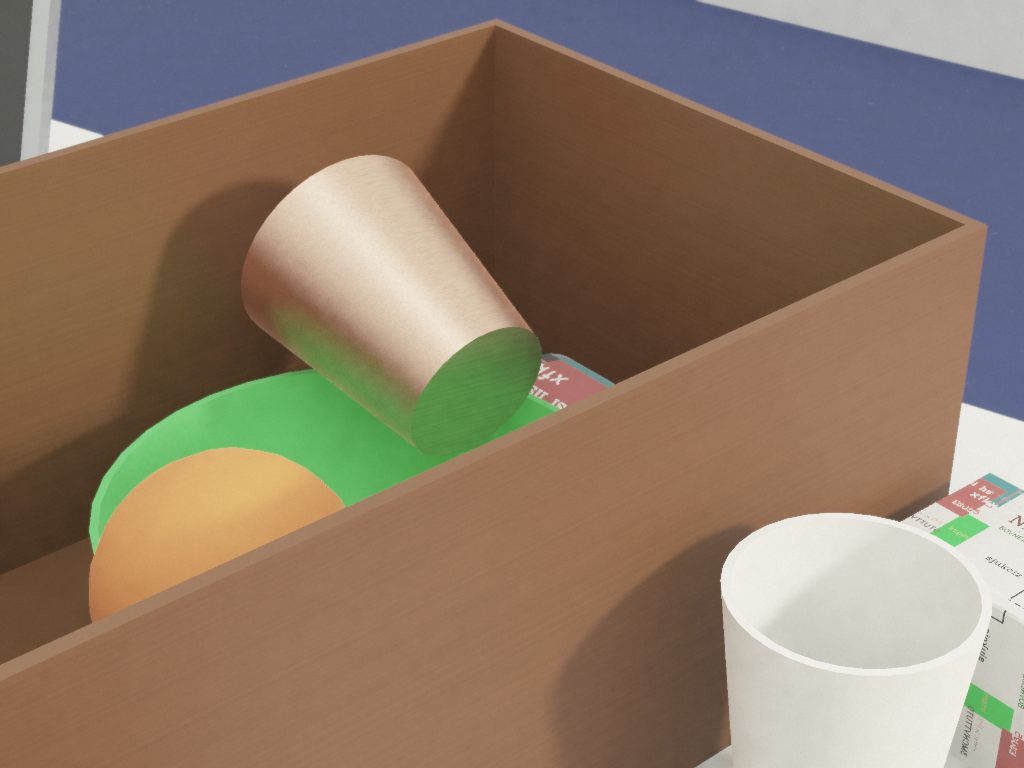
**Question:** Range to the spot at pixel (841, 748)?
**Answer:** Roughly 57.8 cm.

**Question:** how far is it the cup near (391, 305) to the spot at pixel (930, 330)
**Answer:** Roughly 19.1 cm.

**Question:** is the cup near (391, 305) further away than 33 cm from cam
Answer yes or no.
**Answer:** Yes.

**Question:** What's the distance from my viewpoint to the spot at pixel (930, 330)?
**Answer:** Roughly 67.2 cm.

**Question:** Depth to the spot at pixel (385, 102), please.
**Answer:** Roughly 80.8 cm.

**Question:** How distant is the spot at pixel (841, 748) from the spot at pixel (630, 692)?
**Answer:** Roughly 8.5 cm.

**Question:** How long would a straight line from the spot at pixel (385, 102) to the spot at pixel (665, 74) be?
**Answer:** Roughly 223.7 cm.

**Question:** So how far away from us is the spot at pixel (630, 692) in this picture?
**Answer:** Roughly 63.9 cm.

